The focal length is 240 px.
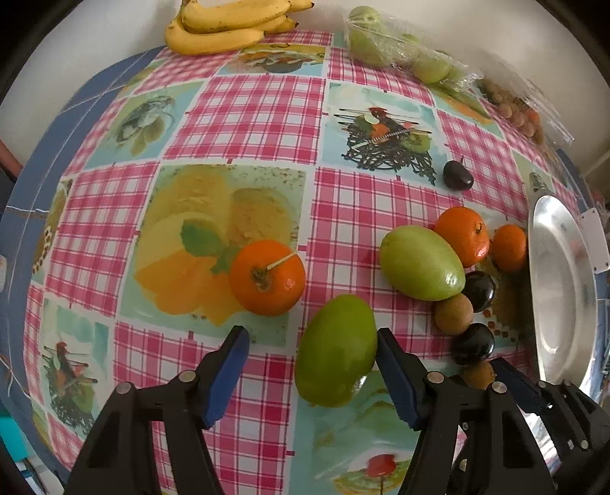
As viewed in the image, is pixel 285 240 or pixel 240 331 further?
pixel 285 240

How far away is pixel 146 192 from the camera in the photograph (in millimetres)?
141

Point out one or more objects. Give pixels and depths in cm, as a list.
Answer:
- checked tablecloth [244, 114]: 16.6 cm
- green mango [337, 354]: 9.5 cm

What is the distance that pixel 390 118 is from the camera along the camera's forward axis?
0.177 metres

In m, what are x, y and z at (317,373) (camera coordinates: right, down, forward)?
(0.004, 0.046, 0.094)

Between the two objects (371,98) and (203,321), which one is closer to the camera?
(203,321)

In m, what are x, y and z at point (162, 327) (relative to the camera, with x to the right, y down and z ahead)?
(-0.090, 0.036, 0.120)

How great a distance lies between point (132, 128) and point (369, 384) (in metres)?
0.306

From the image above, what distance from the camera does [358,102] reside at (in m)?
0.179

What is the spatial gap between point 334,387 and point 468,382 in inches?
3.77

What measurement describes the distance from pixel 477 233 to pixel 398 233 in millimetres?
57

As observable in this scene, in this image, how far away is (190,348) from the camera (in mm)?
119

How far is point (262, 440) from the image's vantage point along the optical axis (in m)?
0.108

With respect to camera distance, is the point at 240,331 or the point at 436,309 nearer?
the point at 240,331

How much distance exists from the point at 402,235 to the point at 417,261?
1.6 centimetres

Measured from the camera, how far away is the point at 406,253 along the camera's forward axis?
11.1cm

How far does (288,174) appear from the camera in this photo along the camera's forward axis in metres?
0.152

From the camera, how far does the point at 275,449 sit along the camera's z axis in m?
0.107
